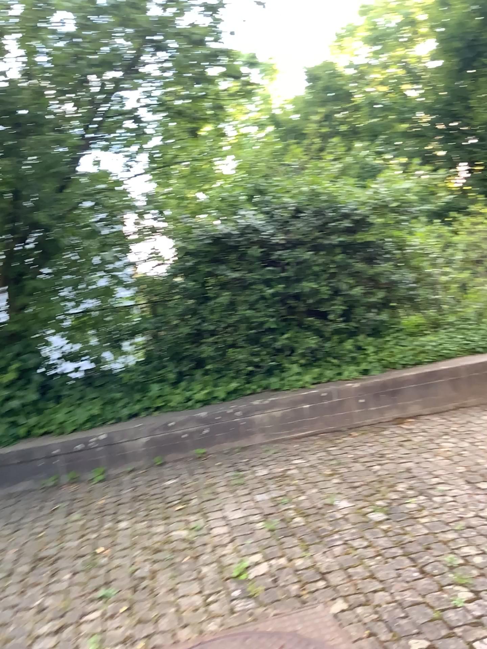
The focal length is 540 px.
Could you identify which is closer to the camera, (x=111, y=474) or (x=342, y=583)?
(x=342, y=583)

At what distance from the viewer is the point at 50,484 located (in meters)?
4.00

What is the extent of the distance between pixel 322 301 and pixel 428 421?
4.41ft

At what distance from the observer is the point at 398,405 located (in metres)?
4.66

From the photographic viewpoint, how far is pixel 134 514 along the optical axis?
11.0ft

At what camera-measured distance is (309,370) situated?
16.2 ft

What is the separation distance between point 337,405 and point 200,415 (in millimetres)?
1191

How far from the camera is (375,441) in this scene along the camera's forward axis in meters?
4.14

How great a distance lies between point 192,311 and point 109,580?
8.13 ft

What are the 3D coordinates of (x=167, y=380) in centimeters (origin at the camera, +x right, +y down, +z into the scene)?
(-66, 56, 477)

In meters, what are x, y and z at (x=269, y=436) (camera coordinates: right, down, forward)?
(0.22, 0.98, 4.45)

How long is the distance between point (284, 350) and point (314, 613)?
2.85 m

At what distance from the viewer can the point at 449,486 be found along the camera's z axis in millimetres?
3100

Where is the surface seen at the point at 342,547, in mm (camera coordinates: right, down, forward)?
(481, 1106, 2590)

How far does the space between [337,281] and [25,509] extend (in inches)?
121

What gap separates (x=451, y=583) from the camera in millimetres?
2176

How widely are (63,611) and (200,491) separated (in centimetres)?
130

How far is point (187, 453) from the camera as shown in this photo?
4.34m

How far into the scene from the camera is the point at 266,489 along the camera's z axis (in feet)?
11.4
